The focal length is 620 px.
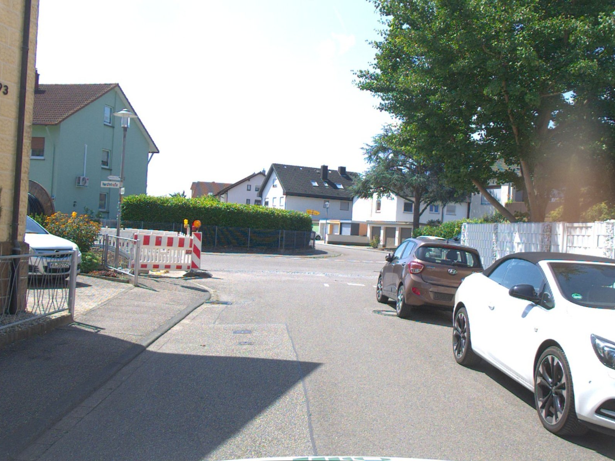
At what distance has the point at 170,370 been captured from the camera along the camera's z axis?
264 inches

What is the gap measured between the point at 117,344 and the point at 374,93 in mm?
11772

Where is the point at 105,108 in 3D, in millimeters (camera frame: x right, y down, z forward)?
(-13177, -7578, 40377)

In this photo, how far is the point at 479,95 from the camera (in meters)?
14.9

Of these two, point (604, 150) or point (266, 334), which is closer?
point (266, 334)

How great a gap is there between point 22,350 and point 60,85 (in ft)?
130

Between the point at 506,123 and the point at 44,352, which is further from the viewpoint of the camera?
the point at 506,123

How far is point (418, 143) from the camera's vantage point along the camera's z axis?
16410 millimetres

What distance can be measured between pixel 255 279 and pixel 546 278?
12.6 metres

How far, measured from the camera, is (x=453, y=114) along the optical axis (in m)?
15.8

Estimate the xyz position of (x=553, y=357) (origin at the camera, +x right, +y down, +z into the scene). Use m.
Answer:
(2.12, 1.04, 5.35)

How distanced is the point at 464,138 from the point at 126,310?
10469 mm

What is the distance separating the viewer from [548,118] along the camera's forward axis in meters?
16.1

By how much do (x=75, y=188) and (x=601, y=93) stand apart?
102 ft

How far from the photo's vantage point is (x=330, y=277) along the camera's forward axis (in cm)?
2001

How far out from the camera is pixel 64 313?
9.27 m

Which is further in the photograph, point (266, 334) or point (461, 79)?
point (461, 79)

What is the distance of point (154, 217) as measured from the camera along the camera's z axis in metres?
31.5

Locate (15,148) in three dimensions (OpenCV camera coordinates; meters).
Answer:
(-4.09, -1.09, 8.68)

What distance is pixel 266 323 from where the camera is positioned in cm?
1014

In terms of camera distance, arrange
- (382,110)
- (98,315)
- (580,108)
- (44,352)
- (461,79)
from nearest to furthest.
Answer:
1. (44,352)
2. (98,315)
3. (461,79)
4. (580,108)
5. (382,110)

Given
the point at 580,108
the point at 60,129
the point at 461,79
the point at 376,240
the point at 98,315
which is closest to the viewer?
the point at 98,315

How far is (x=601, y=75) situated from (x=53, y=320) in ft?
37.5
